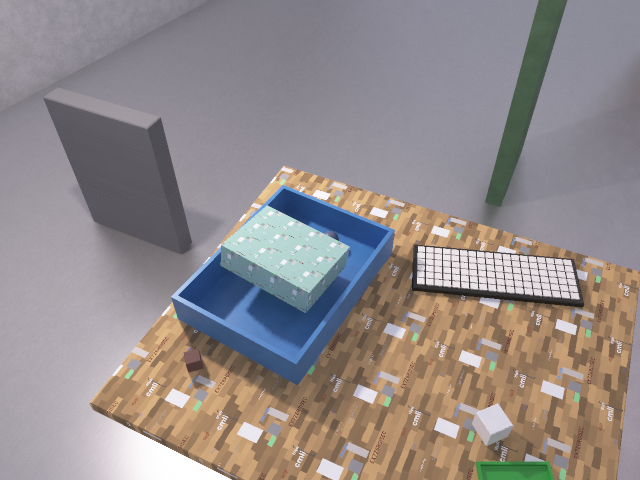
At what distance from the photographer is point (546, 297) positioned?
1.21 metres

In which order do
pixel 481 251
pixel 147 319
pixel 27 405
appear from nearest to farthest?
pixel 481 251 < pixel 27 405 < pixel 147 319

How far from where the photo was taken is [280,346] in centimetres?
114.2

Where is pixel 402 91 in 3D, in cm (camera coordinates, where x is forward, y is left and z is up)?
(323.5, -46.8, 84.2)

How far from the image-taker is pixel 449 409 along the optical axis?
1.05 m

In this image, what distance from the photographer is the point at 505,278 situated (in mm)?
1241

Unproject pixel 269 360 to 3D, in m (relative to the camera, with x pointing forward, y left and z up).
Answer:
(1.082, 0.096, -0.229)

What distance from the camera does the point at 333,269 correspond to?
1169mm

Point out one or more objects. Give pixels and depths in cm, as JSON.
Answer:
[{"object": "keyboard", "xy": [496, 275], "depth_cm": 124.7}, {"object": "cube", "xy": [492, 424], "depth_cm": 97.9}]

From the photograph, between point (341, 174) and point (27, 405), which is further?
point (341, 174)

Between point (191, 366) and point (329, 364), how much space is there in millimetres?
266

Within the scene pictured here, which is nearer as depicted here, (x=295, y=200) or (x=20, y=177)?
(x=295, y=200)

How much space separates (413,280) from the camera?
124.3 centimetres

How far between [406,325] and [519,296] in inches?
9.96

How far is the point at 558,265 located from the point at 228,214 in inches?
62.87

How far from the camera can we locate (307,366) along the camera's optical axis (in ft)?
3.58

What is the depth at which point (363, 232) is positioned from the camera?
1.31 metres

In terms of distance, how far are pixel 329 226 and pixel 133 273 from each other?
1.24 metres
